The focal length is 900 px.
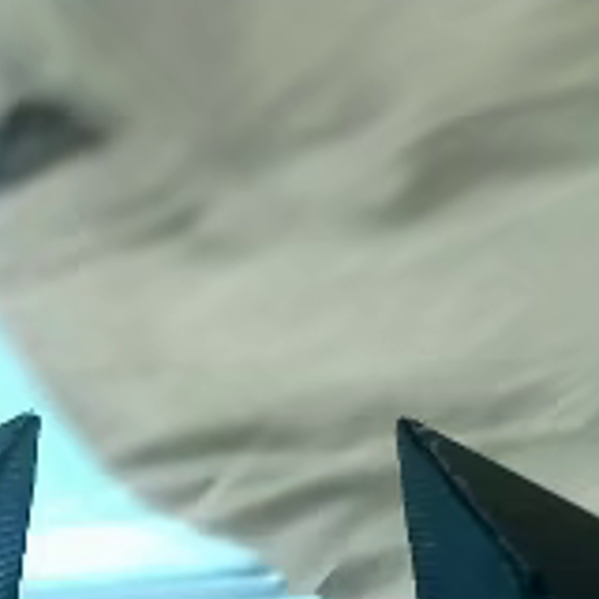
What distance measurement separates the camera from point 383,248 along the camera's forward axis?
0.242 m

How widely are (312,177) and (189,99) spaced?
39 millimetres

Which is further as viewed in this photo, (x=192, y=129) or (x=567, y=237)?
(x=567, y=237)

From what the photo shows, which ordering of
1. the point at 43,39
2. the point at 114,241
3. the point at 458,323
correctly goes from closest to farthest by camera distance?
the point at 43,39 → the point at 114,241 → the point at 458,323

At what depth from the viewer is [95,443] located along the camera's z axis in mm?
284

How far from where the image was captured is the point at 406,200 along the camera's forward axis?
0.753 ft

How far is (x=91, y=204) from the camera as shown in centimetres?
20.8

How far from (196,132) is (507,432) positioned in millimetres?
186

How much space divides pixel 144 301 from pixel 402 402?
105 millimetres

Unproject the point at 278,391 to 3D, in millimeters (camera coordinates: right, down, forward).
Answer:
(-6, 29, 282)

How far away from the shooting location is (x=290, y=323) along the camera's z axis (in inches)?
10.17

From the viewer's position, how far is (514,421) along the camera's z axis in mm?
327

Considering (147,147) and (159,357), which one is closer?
(147,147)

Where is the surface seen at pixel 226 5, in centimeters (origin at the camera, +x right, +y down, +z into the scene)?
(-1.4, -5.8, 17.6)

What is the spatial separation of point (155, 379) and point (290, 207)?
7.5 cm

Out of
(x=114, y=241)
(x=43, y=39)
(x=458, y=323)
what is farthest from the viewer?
(x=458, y=323)

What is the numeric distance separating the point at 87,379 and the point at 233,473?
0.078 meters

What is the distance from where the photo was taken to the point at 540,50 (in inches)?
8.01

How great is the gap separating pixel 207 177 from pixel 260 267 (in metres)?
0.036

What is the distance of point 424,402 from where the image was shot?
1.001 feet

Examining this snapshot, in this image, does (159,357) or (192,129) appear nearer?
(192,129)

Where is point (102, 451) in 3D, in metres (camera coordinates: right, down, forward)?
(-0.064, 0.049, 0.288)

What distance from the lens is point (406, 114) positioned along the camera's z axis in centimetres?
20.8
